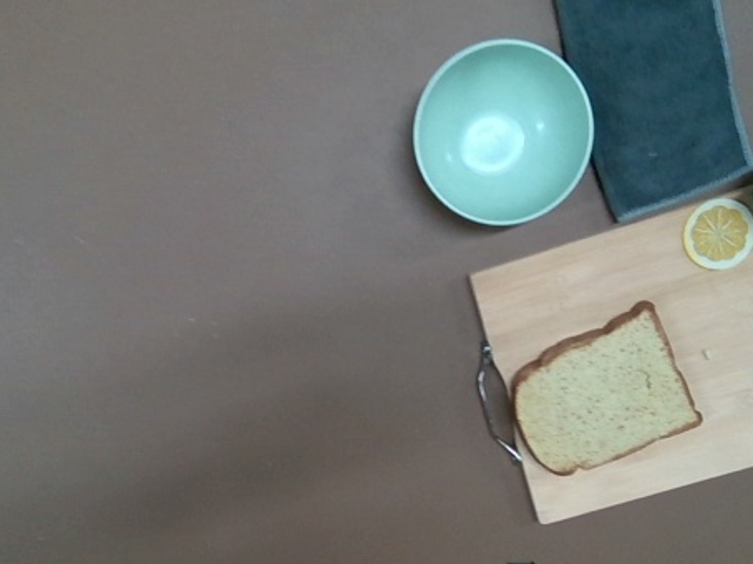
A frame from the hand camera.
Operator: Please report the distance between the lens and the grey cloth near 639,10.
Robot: 50.3 centimeters
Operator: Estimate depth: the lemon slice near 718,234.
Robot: 52.5 centimeters
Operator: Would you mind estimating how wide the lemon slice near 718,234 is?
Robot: 5.8 centimeters
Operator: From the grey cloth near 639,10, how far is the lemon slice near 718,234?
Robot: 19.0 centimeters
